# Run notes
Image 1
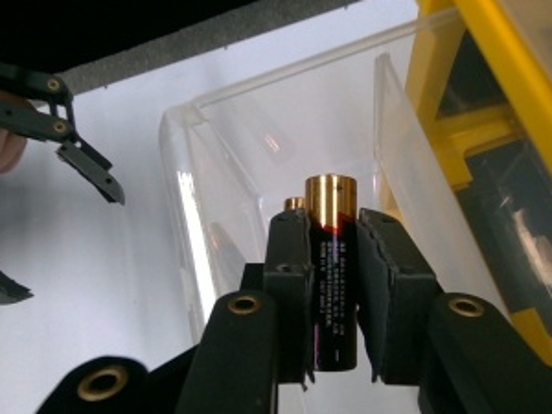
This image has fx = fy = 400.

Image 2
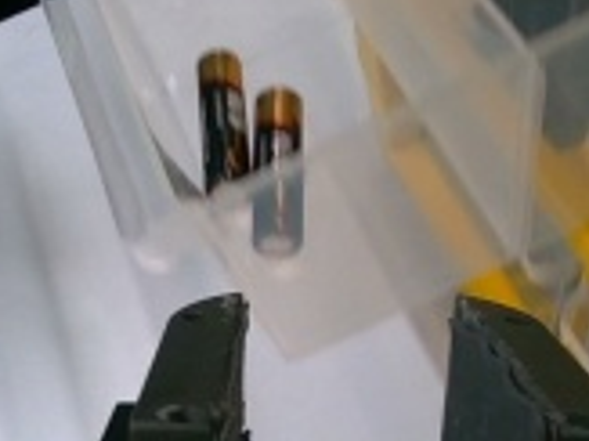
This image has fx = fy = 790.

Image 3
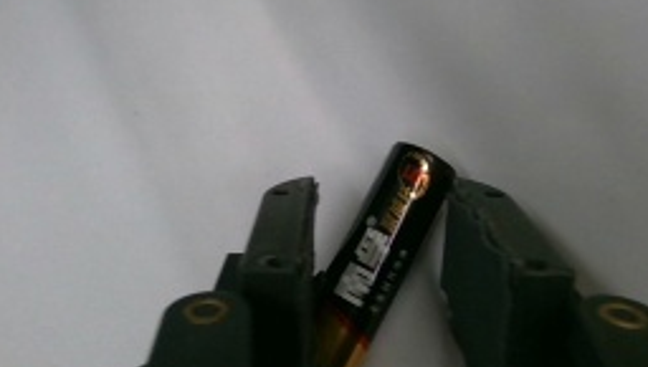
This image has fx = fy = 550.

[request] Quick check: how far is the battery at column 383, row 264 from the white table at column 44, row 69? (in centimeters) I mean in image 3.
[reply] 9.8
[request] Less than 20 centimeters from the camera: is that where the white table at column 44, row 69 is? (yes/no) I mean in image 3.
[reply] Yes
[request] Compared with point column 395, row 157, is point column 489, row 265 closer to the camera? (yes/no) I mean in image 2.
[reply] No
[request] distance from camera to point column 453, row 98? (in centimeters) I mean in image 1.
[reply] 17.0
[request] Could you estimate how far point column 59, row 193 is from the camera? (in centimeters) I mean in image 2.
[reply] 40.0
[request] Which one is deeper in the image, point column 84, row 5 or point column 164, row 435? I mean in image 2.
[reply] point column 84, row 5
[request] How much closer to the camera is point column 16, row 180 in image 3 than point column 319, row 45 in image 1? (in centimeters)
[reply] 25.0
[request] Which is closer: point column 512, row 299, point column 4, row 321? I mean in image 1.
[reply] point column 512, row 299
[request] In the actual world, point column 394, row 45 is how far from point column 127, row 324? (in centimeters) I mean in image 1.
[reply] 28.1
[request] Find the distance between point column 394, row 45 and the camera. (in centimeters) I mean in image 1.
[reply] 13.1
